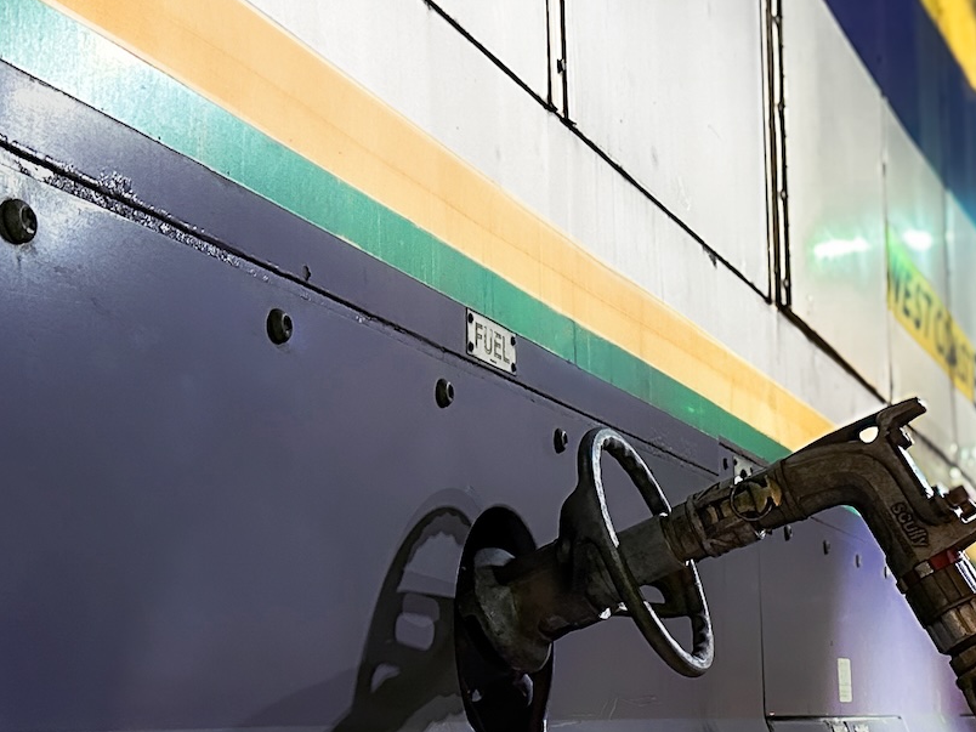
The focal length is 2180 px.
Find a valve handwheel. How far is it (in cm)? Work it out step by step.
Pixel: (613, 562)
Edges: (578, 446), (692, 676)
Apparent size = sqrt((692 - 578)^2 + (676 - 446)^2) = 257 px
Physical size ≈ 25.6 cm
Distance from the camera = focal length * physical size / apparent size = 2180 * 25.6 / 257 = 217.2 cm
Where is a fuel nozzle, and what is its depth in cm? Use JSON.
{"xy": [914, 565], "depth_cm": 235.0}
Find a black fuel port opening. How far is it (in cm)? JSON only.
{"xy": [481, 662], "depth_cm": 232.5}
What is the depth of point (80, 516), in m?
1.692
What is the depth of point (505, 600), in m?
2.258
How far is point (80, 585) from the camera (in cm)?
168.8
